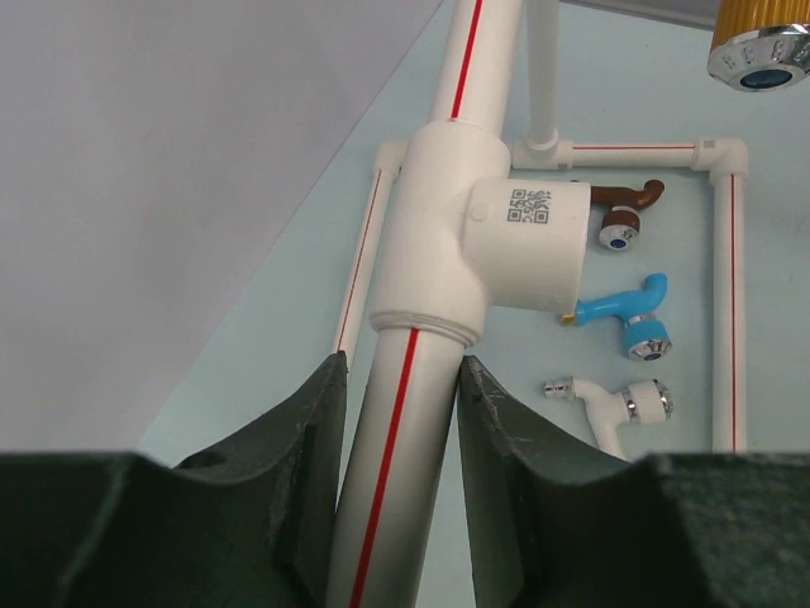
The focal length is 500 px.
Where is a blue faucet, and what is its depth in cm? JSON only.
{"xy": [648, 342], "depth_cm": 45.3}
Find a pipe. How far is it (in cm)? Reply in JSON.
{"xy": [392, 151], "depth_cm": 62.0}
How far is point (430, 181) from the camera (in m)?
0.139
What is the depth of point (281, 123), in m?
0.568
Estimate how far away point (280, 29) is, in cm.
51.6
